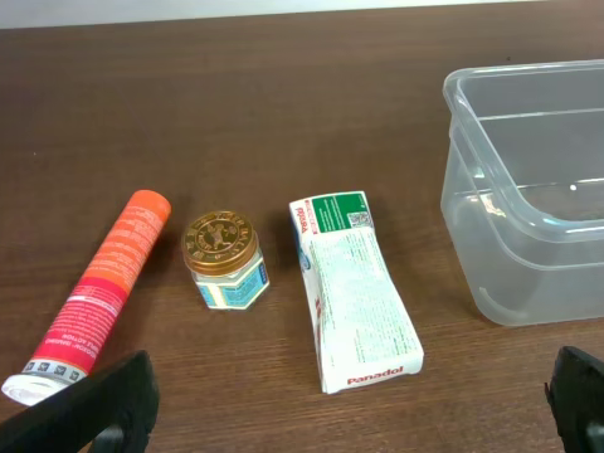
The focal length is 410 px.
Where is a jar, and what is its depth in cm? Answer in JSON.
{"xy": [223, 257], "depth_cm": 21.5}
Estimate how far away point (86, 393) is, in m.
0.073
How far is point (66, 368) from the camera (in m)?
0.196
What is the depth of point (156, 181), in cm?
32.8
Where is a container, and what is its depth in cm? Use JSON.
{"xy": [600, 200], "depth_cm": 31.2}
